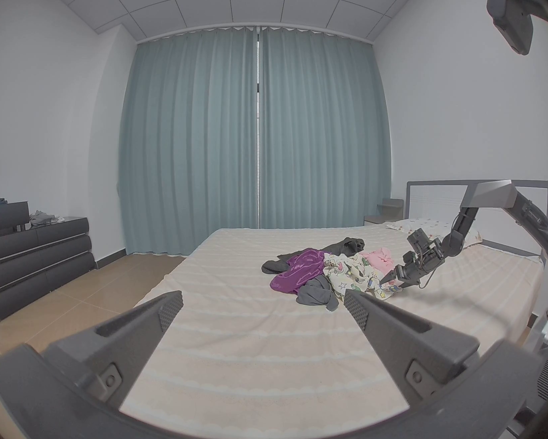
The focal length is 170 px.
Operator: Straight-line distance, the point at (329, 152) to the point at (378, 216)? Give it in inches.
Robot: 38.3
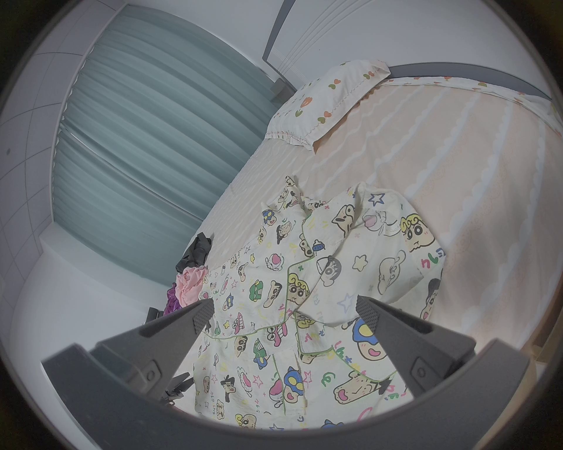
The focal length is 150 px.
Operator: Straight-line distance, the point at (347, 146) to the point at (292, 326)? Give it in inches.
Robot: 14.5
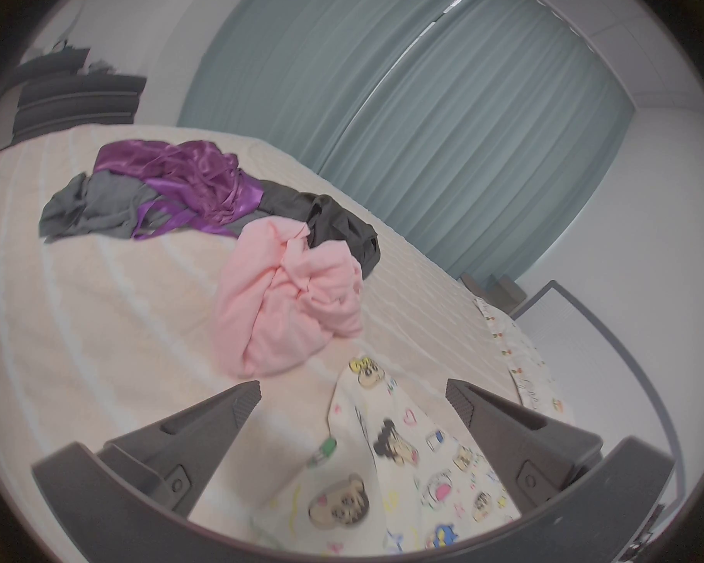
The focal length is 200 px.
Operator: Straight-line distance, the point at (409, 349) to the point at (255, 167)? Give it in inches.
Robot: 27.1
